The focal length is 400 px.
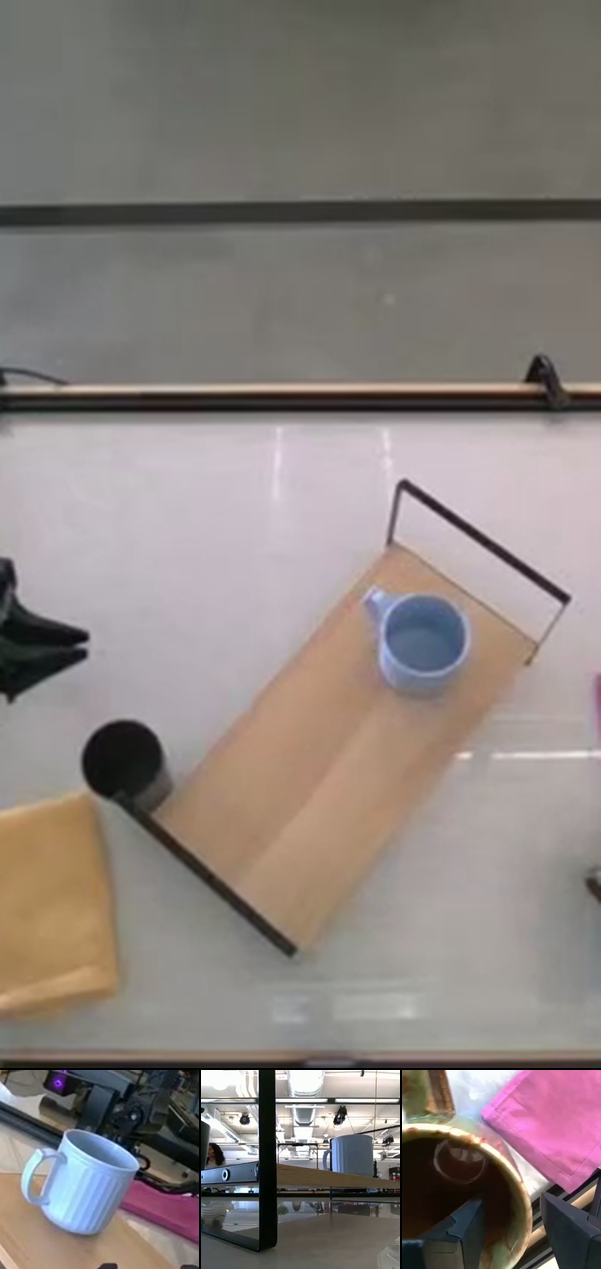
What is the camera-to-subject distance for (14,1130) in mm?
773

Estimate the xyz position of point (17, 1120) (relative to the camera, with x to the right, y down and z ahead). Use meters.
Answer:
(-0.160, -0.094, 0.804)

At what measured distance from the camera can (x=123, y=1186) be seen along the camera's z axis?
0.404 meters

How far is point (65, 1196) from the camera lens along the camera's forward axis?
1.317 ft

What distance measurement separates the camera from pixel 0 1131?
0.736 metres

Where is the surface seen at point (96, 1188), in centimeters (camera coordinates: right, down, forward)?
(-0.3, 1.9, 39.2)

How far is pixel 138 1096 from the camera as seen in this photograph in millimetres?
722

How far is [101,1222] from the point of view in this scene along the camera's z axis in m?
0.421

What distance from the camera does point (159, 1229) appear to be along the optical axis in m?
0.660

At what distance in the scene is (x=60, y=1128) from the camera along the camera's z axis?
2.789 ft

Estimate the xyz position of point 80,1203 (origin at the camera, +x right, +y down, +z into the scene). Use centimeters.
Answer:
(-1.9, 3.5, 40.0)

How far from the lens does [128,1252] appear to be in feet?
1.447
